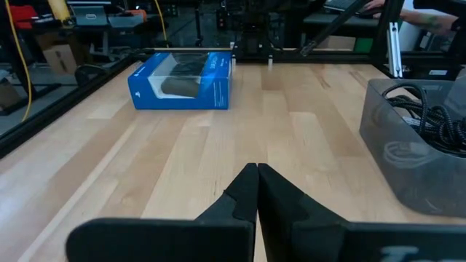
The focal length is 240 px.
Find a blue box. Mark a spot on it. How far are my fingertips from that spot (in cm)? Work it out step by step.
Where the fingertips would meet: at (256, 174), depth ≈ 11.0 cm
Blue box: at (180, 81), depth ≈ 43.5 cm
Ahead = object depth - fingertip depth = 43.5 - 11.0 = 32.5 cm
Right of the fingertips ≈ -11.2 cm
Down from the fingertips ≈ -11.6 cm
Total distance = √(ahead² + right² + down²) = √(32.5² + (-11.2)² + (-11.6)²) = 36.3 cm
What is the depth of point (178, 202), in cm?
27.5
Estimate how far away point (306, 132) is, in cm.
39.1
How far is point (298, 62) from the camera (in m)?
0.715
